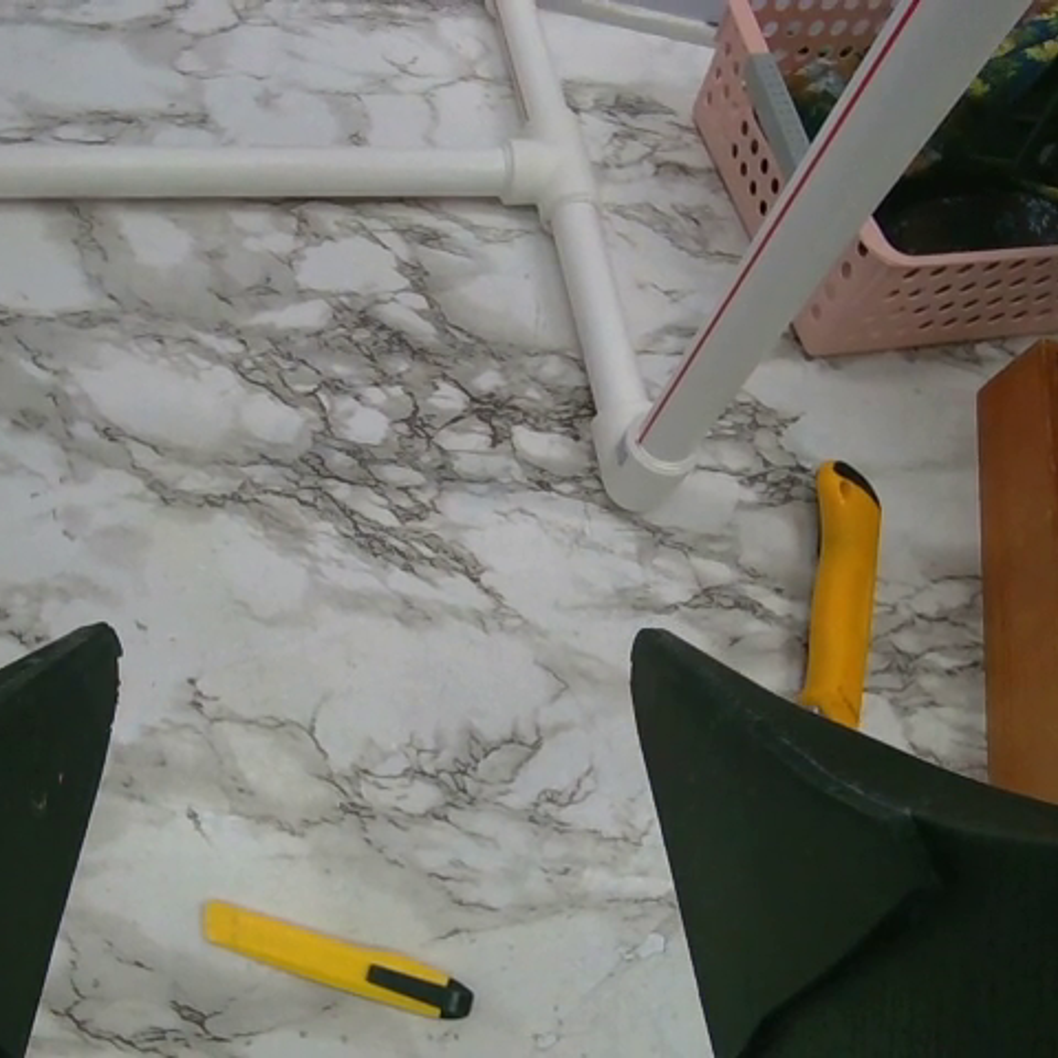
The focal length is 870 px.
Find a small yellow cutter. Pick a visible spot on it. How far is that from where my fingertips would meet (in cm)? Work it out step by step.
Where the fingertips would meet: at (373, 649), depth ≈ 14.9 cm
Small yellow cutter: at (336, 962), depth ≈ 31.2 cm
Ahead = object depth − fingertip depth = 31.2 − 14.9 = 16.3 cm
Right of the fingertips ≈ -2.1 cm
Down from the fingertips ≈ 13.4 cm
Straight-line distance = √(ahead² + right² + down²) = √(16.3² + (-2.1)² + 13.4²) = 21.2 cm
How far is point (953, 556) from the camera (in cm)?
42.3
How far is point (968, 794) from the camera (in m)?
0.079
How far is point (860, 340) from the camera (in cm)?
45.5
